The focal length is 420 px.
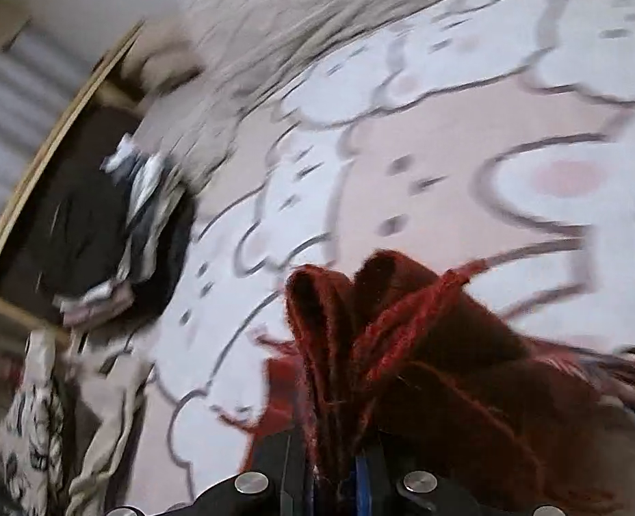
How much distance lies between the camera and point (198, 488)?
16.16 inches

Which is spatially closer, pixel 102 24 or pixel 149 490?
pixel 149 490

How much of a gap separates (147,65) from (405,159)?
91.4 centimetres

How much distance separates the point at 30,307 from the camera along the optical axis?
796mm

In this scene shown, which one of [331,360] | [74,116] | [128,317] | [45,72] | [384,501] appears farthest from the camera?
[45,72]

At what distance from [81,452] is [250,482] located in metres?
0.589

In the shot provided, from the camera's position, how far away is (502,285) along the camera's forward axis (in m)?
0.306

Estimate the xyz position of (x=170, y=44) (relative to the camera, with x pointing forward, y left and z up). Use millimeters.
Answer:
(969, 388, 571)

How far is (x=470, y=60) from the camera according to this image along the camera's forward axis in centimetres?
47.4

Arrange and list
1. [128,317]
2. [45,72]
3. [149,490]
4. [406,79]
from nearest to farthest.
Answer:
1. [149,490]
2. [406,79]
3. [128,317]
4. [45,72]

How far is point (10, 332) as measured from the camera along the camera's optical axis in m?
0.788

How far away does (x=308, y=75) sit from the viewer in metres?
0.780

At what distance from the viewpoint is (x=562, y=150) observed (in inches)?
12.77

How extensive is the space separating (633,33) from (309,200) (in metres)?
0.457

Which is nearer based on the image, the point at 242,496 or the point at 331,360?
the point at 242,496

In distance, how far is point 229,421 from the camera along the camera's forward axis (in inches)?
16.47

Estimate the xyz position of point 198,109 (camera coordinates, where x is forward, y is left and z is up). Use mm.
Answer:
(906, 275, 344)

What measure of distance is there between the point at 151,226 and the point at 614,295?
0.676 meters

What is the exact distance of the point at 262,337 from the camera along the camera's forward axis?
46.9 cm

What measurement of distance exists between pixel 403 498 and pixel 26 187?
1066 millimetres

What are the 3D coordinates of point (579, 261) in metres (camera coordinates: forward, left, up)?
(0.269, -0.193, 0.001)

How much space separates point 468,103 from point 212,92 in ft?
2.232

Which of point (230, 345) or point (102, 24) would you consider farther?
point (102, 24)
